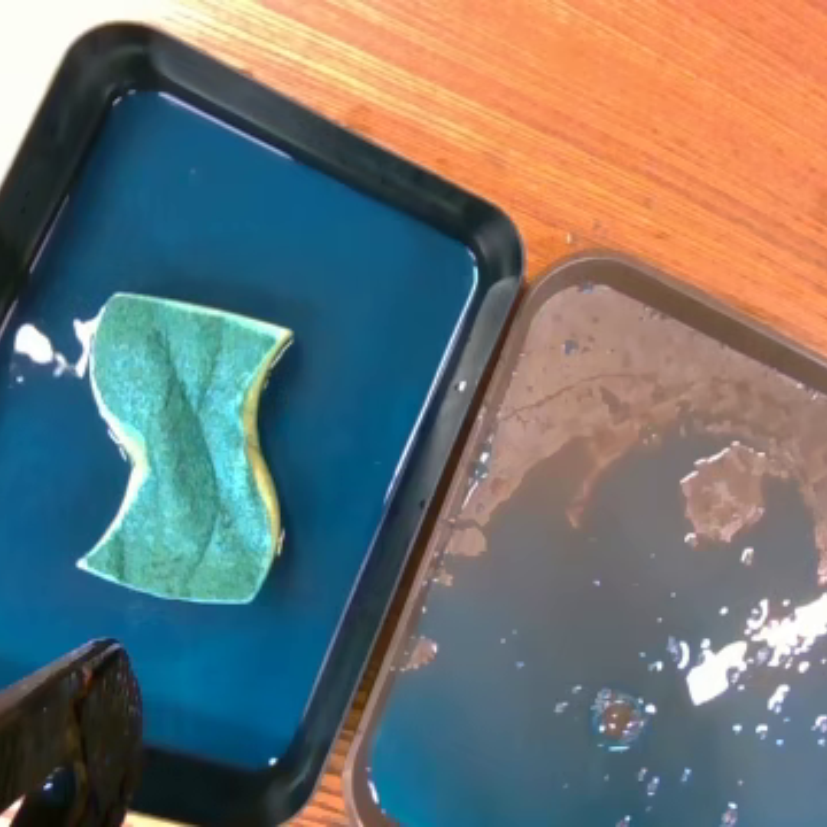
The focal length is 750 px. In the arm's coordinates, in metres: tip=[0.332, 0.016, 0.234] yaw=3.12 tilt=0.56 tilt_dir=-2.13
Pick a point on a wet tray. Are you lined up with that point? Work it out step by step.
Wet tray: at (191, 194)
Spot straight below the gripper: (339, 500)
Error right in the picture ≈ -0.062 m
Error up in the picture ≈ 0.129 m
Picture right, in the arm's axes = (cos(yaw), sin(yaw)) = (cos(3.12), sin(3.12)) = (-1.000, 0.022)
Picture up, in the arm's axes = (-sin(yaw), cos(yaw)) = (-0.022, -1.000)
Move = error right × picture right + error up × picture up = -0.062 × (-1.000, 0.022) + 0.129 × (-0.022, -1.000) = (0.059, -0.130) m
Goal = tip + move = (0.332, 0.016) + (0.059, -0.130) = (0.391, -0.114) m
Length of the move = √(0.059² + (-0.130)²) = 0.143 m
Lined up (within 0.02 m)? 0.143 ≥ 0.02, so no
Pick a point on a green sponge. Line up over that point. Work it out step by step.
Green sponge: at (184, 357)
Spot straight below the gripper: (339, 500)
Error right in the picture ≈ -0.060 m
Error up in the picture ≈ 0.059 m
Picture right, in the arm's axes = (cos(yaw), sin(yaw)) = (cos(3.12), sin(3.12)) = (-1.000, 0.022)
Picture up, in the arm's axes = (-sin(yaw), cos(yaw)) = (-0.022, -1.000)
Move = error right × picture right + error up × picture up = -0.060 × (-1.000, 0.022) + 0.059 × (-0.022, -1.000) = (0.059, -0.060) m
Goal = tip + move = (0.332, 0.016) + (0.059, -0.060) = (0.391, -0.044) m
Length of the move = √(0.059² + (-0.060)²) = 0.084 m
Already lined up (within 0.02 m)? 0.084 ≥ 0.02, so no
